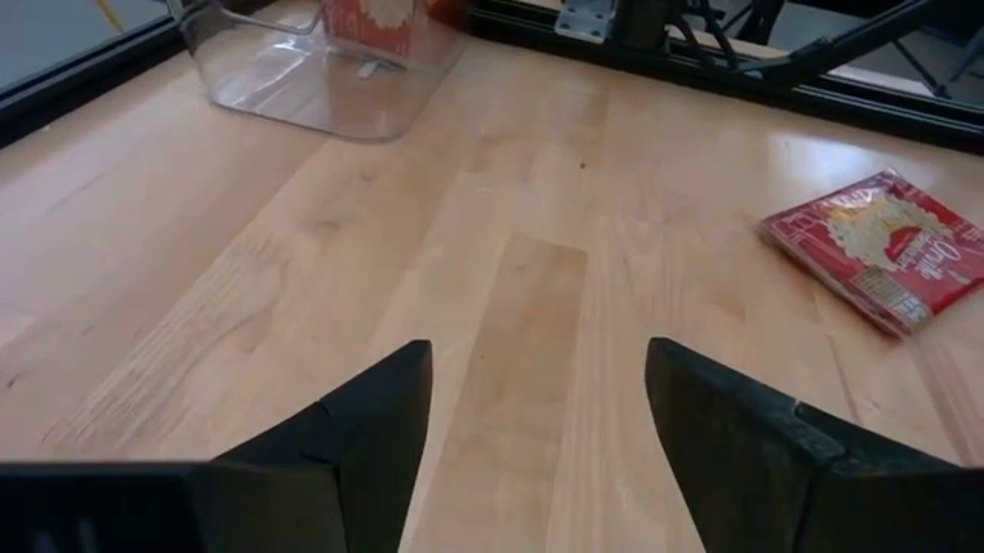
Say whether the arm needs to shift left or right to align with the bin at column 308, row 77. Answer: left
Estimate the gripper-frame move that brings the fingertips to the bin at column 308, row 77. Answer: Left 15.9 cm, up 7.3 cm, forward 32.3 cm
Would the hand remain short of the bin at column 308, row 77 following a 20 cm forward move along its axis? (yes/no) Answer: Yes
